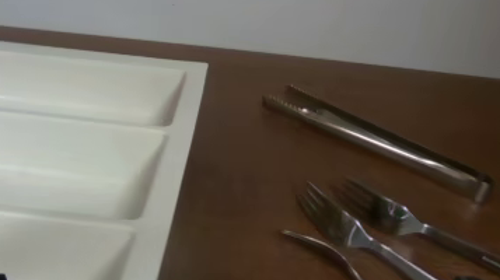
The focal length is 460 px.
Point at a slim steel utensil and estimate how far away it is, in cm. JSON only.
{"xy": [327, 116], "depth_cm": 46.5}
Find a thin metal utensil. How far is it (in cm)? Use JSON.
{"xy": [317, 244], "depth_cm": 32.2}
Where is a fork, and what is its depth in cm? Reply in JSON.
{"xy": [388, 214], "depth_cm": 34.3}
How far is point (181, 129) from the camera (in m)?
0.343
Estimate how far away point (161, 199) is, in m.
0.275
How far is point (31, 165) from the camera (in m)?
0.358
